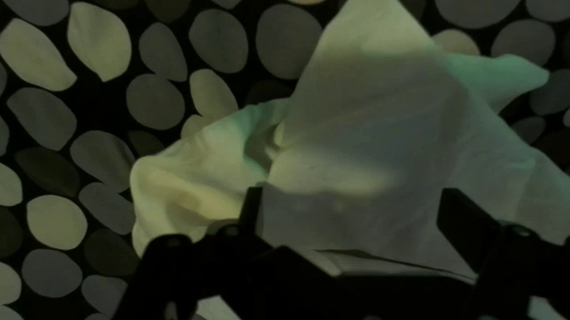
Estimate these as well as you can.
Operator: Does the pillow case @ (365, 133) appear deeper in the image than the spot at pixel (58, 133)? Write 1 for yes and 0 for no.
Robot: 0
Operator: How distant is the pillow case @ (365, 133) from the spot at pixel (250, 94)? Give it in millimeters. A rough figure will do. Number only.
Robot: 95
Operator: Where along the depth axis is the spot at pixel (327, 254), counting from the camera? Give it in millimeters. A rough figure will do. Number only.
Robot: 190
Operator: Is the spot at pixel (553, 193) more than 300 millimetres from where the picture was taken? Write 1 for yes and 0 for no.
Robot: 0
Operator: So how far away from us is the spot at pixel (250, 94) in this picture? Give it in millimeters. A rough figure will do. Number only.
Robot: 216
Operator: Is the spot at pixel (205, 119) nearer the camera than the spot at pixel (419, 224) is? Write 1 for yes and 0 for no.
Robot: 0
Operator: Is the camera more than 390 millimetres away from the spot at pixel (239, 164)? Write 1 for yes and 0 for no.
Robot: 0
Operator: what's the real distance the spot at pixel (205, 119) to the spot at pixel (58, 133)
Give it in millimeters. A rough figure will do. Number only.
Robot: 133
